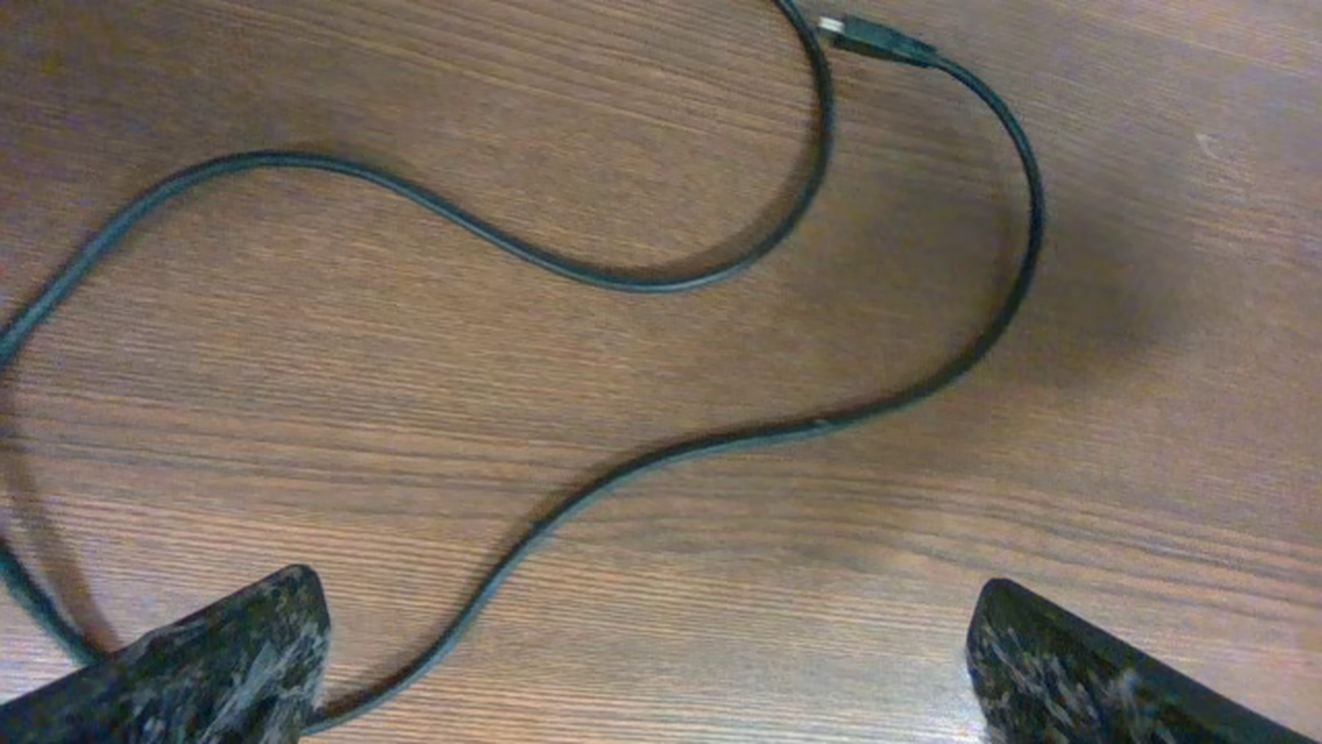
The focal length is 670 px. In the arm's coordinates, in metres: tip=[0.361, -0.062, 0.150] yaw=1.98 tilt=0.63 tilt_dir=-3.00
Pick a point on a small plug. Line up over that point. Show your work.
Small plug: pixel (856, 34)
Where the gripper would land: (578, 525)
Gap right in the picture ~ 0.115 m
Gap up in the picture ~ 0.211 m
Picture right, in the arm's axes = (cos(yaw), sin(yaw)) = (cos(1.98), sin(1.98)) = (-0.398, 0.917)
Picture up, in the arm's axes = (-sin(yaw), cos(yaw)) = (-0.917, -0.398)
Move = gap right * picture right + gap up * picture up = 0.115 * (-0.398, 0.917) + 0.211 * (-0.917, -0.398) = (-0.239, 0.021) m
Goal = tip + move = (0.361, -0.062) + (-0.239, 0.021) = (0.122, -0.041) m
Length of the move = sqrt((-0.239)**2 + 0.021**2) = 0.240 m
Lined up to begin with (within 0.02 m)? 0.240 >= 0.02, so no
